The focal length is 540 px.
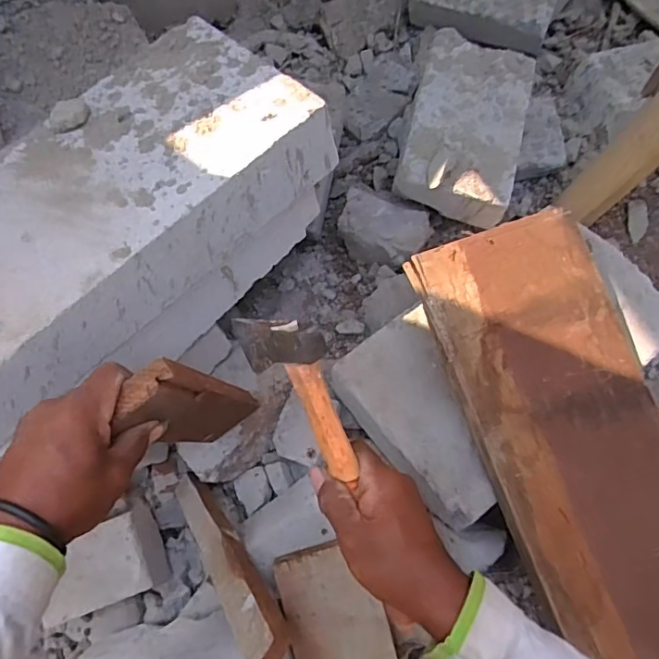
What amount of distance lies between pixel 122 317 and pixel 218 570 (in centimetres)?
24.5

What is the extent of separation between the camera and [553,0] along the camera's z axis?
77.0cm

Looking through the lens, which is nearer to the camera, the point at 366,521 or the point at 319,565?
the point at 366,521

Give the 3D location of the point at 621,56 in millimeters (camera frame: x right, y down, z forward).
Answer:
(428, -400, 796)

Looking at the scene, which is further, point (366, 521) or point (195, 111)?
point (195, 111)

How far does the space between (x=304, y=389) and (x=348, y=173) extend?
0.47 m

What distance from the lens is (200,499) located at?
0.57m

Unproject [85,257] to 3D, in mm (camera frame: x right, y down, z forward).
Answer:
(-188, -55, 418)

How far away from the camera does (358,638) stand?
0.49 metres

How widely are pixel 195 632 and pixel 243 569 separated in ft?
0.27

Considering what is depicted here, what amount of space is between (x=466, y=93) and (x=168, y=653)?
0.65 metres

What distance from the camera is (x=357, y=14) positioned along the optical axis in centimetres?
84.4

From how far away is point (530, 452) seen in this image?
1.635 feet

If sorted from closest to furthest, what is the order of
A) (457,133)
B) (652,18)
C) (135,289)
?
1. (135,289)
2. (457,133)
3. (652,18)

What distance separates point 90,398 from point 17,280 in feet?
0.47

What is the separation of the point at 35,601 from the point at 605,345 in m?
0.51

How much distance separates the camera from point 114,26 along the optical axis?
0.69 meters

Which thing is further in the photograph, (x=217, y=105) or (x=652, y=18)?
(x=652, y=18)

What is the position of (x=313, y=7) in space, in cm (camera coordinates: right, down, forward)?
(-2.6, -51.8, 87.5)

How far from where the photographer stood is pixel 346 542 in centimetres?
37.6

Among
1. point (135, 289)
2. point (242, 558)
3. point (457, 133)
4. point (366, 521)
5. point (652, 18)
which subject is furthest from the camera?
point (652, 18)

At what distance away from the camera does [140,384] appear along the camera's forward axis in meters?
0.37

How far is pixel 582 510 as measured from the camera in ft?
1.64
